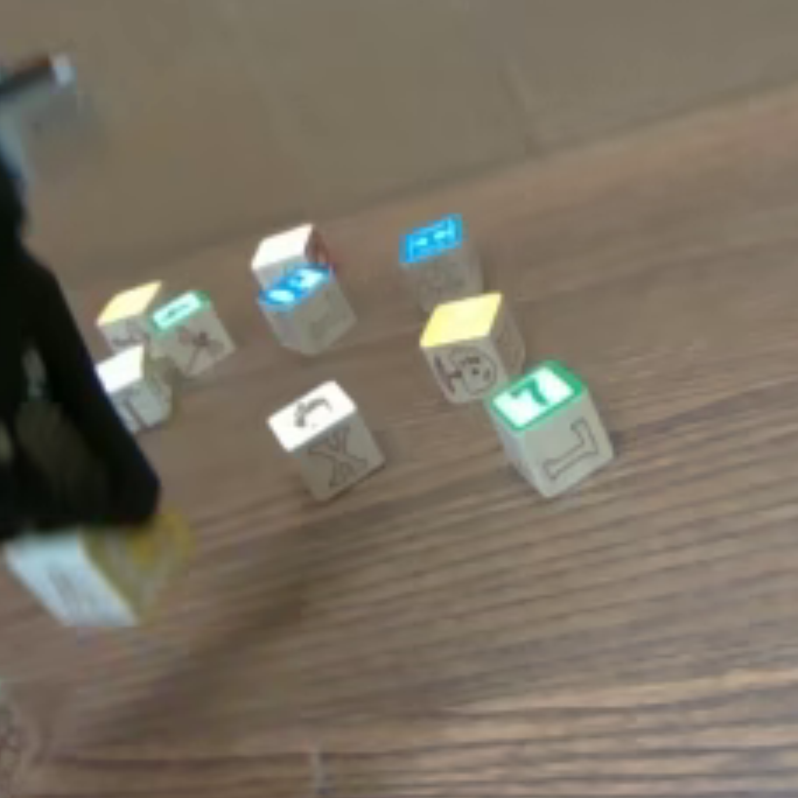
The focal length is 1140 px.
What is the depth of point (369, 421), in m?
0.48
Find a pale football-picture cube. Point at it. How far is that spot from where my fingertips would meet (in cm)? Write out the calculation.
Where the fingertips would meet: pixel (512, 661), depth: about 9.5 cm
Pale football-picture cube: pixel (474, 341), depth: about 44.2 cm
Forward = object depth - fingertip depth = 44.2 - 9.5 = 34.7 cm
Right of the fingertips: about -1.6 cm
Down from the fingertips: about 0.3 cm
Distance = sqrt(forward^2 + right^2 + down^2) = sqrt(34.7^2 + (-1.6)^2 + 0.3^2) = 34.7 cm
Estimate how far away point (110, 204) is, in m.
0.73
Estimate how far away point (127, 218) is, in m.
0.73
